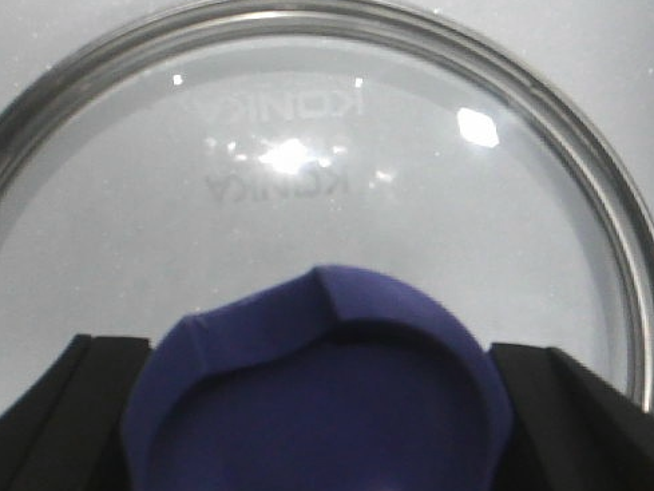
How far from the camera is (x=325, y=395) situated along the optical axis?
0.290 feet

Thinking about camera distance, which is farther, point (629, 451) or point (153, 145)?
point (153, 145)

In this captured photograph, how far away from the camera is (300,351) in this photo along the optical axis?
3.47 inches

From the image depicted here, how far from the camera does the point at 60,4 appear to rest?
151mm

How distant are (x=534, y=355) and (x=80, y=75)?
0.380ft

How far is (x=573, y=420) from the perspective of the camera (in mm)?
93

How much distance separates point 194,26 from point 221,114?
21 mm

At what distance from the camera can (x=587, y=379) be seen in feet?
0.318

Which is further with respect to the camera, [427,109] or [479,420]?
[427,109]

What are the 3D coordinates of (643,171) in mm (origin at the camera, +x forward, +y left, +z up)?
(165, -79, 18)

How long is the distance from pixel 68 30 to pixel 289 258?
0.242 feet

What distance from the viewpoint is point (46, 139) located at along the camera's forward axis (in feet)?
0.499

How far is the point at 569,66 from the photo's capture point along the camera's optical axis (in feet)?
0.531

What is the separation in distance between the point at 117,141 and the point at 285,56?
0.045 meters

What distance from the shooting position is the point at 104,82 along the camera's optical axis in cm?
15.2

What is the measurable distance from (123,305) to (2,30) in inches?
2.73

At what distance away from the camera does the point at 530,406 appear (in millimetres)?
95

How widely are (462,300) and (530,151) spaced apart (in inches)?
1.57

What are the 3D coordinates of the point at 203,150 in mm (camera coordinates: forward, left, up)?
(155, 29, 23)

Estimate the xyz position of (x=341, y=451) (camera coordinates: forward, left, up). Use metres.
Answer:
(0.088, -0.002, -0.027)

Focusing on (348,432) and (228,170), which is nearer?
(348,432)
